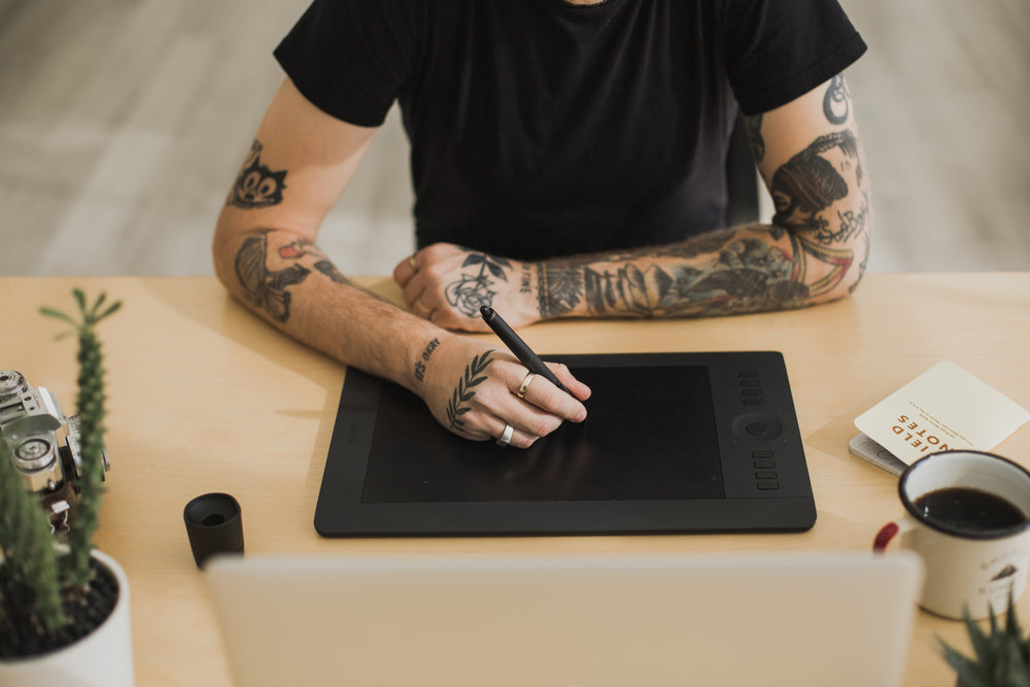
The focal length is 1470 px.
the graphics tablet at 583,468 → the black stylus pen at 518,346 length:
11.3 cm
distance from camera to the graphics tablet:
111.2 cm
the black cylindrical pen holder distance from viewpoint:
104.1 cm
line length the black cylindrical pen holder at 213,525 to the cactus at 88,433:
19.7 cm
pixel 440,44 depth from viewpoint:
138.1 cm
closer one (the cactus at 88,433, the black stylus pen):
the cactus
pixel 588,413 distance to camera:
116.8 cm
